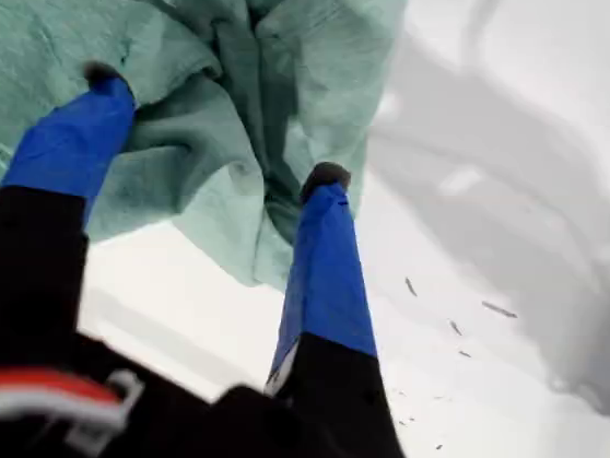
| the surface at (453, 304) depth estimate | 0.299 m |
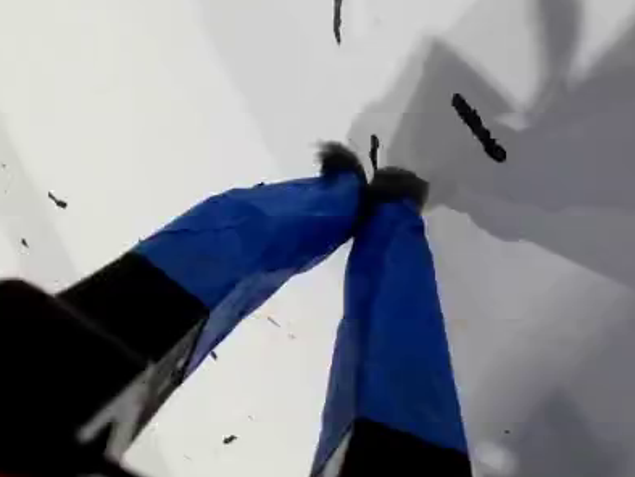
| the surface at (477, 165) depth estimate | 0.174 m |
